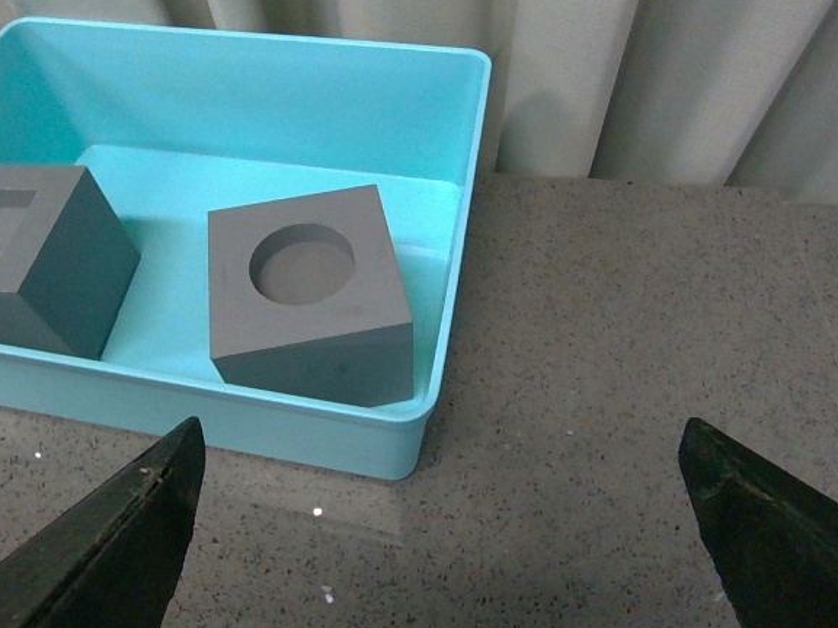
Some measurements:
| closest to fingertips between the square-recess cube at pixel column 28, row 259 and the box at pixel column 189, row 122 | The square-recess cube. |
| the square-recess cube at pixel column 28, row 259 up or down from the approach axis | Down. |
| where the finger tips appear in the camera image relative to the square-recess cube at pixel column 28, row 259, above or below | Below. |
